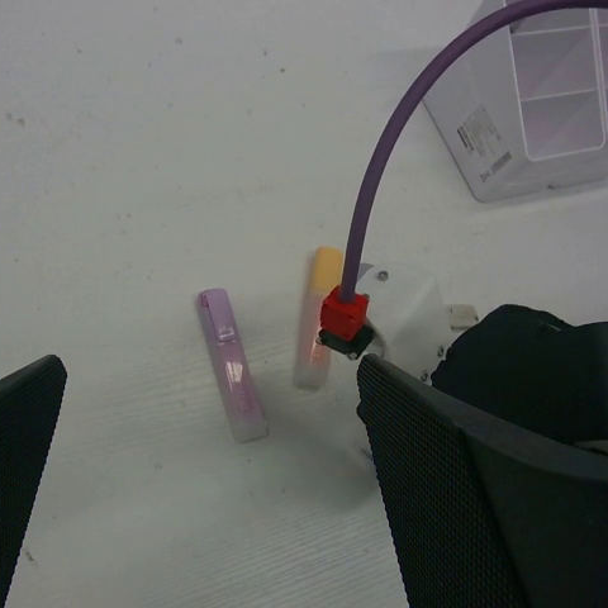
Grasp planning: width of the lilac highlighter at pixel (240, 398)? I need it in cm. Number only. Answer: 2.6
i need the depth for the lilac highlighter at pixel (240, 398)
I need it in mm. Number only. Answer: 363
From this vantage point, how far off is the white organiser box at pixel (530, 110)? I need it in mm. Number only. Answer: 434
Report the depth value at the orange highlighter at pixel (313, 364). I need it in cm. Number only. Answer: 38.0
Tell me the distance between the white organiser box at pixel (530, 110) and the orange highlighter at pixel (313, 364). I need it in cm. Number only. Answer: 30.2
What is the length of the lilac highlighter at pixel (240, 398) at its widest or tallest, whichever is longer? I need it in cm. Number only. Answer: 11.6
